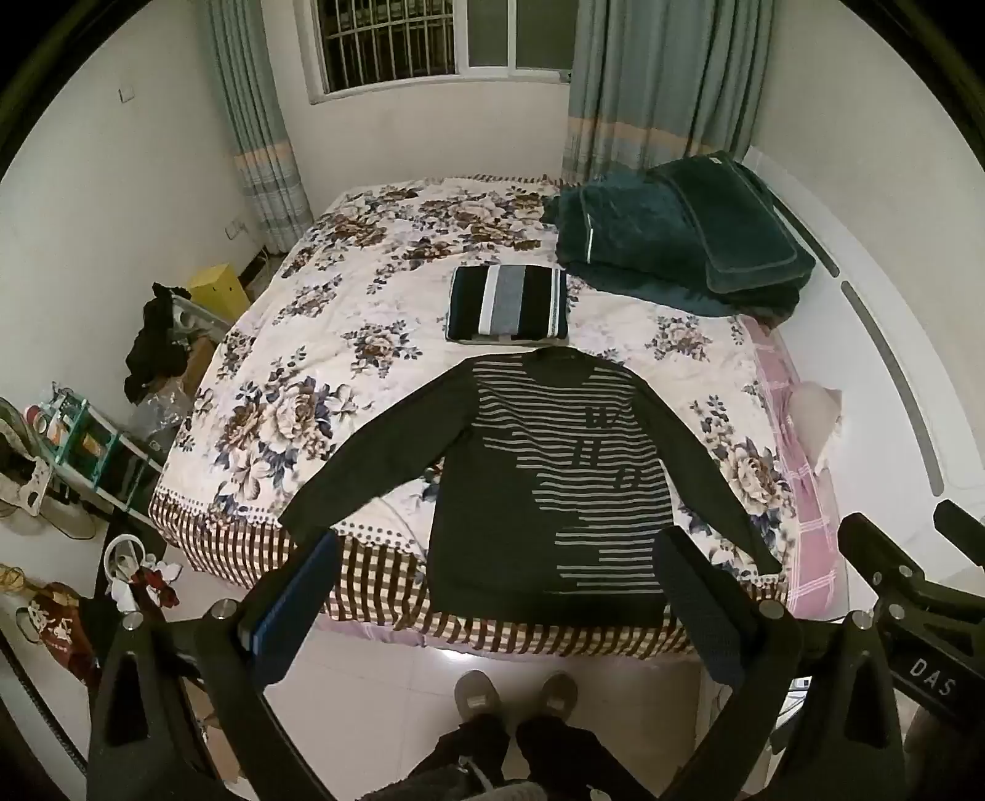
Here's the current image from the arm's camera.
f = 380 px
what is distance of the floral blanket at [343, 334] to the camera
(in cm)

95.4

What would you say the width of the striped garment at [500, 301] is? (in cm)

29.2

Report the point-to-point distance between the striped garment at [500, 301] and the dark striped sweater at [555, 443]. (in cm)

37.7

